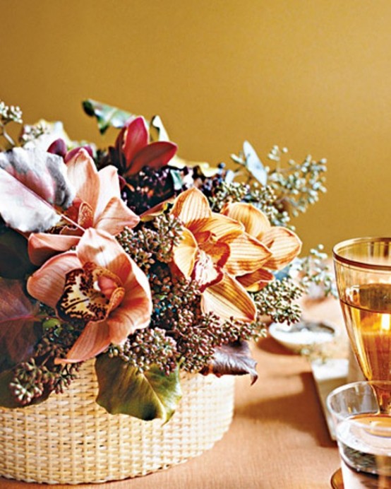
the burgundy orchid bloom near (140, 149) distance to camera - 0.97 m
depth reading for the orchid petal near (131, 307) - 0.80 m
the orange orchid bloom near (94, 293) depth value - 0.82 m
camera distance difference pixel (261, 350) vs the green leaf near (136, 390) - 0.38 m
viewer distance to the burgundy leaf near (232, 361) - 0.93 m
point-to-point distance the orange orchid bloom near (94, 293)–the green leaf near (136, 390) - 0.09 m
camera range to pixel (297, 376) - 1.16 m
